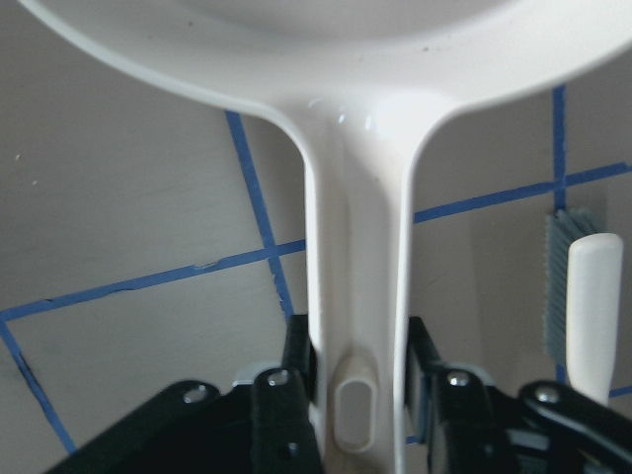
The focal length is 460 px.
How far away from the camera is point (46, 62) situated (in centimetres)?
30.5

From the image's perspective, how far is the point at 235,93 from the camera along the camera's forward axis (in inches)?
5.52

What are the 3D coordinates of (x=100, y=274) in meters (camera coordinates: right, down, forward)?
(-0.173, 0.030, 0.359)

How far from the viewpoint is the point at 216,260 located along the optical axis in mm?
361

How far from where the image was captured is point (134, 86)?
314 millimetres

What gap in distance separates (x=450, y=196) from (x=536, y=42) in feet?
0.710

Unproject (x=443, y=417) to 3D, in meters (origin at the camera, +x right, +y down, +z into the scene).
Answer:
(0.024, 0.036, 0.090)

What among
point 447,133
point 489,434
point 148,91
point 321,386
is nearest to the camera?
point 489,434

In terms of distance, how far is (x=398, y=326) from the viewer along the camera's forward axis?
0.137 meters

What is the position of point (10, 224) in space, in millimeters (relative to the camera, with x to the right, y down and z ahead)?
(-232, -8, 341)

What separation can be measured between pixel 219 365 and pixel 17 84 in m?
0.260

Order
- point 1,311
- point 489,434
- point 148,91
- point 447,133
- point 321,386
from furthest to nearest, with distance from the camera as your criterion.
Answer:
point 1,311, point 447,133, point 148,91, point 321,386, point 489,434

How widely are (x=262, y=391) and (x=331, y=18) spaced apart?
0.457 feet

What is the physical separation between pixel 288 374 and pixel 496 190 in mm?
297

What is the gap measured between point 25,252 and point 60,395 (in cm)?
13.4

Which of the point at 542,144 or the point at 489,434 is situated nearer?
the point at 489,434

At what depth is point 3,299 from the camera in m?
0.361

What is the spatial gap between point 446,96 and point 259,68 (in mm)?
63

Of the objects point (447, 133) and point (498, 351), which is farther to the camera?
point (498, 351)

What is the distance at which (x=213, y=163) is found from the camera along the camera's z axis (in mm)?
336

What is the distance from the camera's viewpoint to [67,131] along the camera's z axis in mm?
321

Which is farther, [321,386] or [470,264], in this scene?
[470,264]

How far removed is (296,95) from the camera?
0.146m
